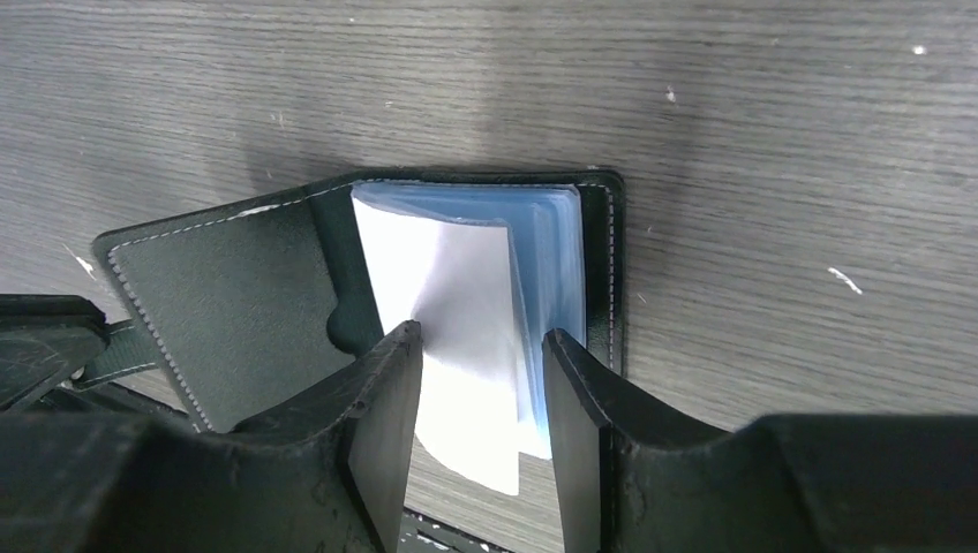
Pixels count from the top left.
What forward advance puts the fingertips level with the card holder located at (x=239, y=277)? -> Along the gripper's pointing direction, the card holder lies ahead of the fingertips by 0.01 m.
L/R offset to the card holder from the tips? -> The lateral offset of the card holder from the gripper fingertips is 0.07 m to the left.
